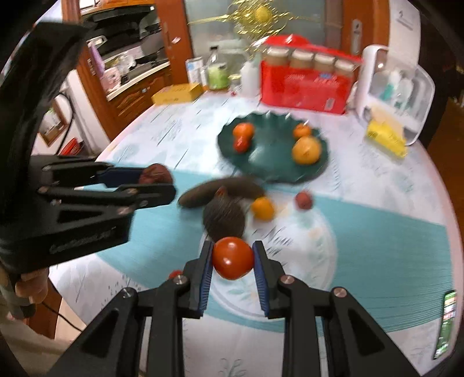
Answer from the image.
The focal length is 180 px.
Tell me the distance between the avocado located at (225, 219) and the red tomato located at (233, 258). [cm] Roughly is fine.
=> It's about 11 cm.
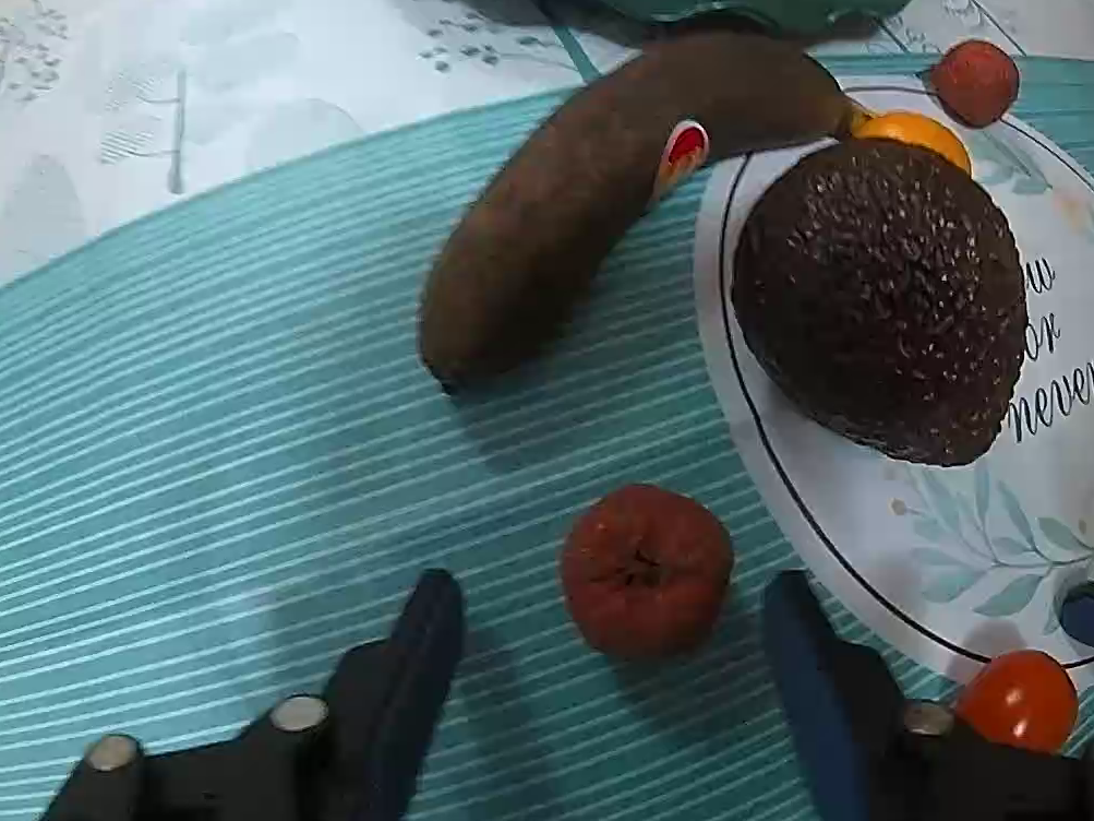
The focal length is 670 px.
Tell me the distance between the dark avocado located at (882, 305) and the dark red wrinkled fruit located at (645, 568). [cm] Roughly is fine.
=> It's about 6 cm.
